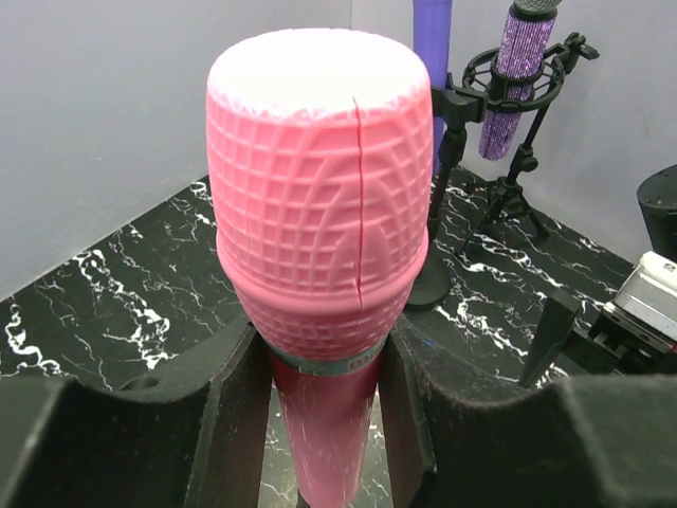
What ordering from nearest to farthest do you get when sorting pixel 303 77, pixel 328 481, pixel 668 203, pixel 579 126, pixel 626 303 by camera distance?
pixel 303 77
pixel 328 481
pixel 626 303
pixel 668 203
pixel 579 126

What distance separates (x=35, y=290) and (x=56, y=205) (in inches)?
5.29

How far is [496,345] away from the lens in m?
0.57

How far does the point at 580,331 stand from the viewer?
1.072ft

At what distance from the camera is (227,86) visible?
0.206 feet

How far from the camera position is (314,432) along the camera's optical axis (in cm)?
13.3

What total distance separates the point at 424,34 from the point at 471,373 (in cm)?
38.1

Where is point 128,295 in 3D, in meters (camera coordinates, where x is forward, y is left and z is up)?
(0.609, 0.299, -0.057)

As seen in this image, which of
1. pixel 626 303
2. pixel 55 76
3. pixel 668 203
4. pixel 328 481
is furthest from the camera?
pixel 55 76

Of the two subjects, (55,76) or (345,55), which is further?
(55,76)

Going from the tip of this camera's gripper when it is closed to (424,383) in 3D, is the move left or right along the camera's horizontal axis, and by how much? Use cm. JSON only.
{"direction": "right", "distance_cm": 1.9}

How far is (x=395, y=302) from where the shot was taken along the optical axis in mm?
84

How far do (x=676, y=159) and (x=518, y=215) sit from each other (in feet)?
0.67

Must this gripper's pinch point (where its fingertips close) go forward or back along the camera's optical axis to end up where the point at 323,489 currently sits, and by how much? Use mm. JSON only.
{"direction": "forward", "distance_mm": 25}

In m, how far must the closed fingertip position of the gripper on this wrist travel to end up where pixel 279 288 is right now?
0.07

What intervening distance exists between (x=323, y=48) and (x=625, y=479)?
6.9cm

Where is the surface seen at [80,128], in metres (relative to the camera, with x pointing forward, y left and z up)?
(0.557, 0.339, 0.175)

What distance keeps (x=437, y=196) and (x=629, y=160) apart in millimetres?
324

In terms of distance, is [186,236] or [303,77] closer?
[303,77]

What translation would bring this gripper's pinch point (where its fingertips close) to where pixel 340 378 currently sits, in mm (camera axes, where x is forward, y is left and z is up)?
(-44, -4, -13)

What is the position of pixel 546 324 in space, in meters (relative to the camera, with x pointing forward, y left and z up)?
(0.314, -0.164, -0.051)

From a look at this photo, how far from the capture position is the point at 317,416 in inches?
4.87

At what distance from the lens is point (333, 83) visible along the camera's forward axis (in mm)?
60

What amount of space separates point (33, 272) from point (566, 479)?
0.75m

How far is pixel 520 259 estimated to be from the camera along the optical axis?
0.65 metres

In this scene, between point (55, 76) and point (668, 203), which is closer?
point (668, 203)

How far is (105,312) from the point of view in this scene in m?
0.59
